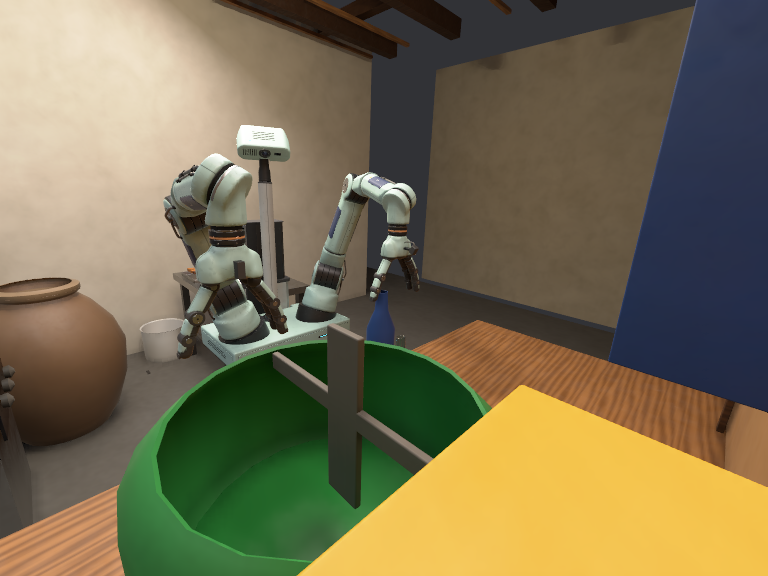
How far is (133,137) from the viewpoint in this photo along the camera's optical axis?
2616 millimetres

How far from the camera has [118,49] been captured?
8.031 feet

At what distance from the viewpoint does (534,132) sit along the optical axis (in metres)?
4.173

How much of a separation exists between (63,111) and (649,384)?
361.7 centimetres

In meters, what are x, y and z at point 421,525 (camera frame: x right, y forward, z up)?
(0.011, 0.096, -0.067)

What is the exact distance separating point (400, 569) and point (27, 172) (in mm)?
3319

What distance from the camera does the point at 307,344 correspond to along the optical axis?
430 mm

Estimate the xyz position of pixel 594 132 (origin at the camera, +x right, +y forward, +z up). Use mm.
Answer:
(2293, 3746, 1694)

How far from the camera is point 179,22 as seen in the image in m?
2.658

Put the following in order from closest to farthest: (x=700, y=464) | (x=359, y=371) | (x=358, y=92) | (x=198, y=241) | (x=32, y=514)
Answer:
1. (x=700, y=464)
2. (x=359, y=371)
3. (x=198, y=241)
4. (x=32, y=514)
5. (x=358, y=92)

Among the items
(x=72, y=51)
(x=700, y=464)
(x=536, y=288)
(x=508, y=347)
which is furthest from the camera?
(x=536, y=288)

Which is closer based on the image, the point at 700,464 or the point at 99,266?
the point at 700,464

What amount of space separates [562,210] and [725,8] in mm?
4278

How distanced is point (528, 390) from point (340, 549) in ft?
0.367

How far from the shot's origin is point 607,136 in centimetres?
367.0

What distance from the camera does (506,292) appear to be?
4.786 meters

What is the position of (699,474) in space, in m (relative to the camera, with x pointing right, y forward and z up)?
(0.109, 0.118, -0.064)

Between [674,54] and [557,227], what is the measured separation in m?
1.839

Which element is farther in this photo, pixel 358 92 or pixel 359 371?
pixel 358 92

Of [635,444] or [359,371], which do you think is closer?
[635,444]

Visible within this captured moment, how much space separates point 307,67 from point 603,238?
365.8 cm

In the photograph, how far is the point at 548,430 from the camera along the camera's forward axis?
137 mm

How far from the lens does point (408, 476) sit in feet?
1.400
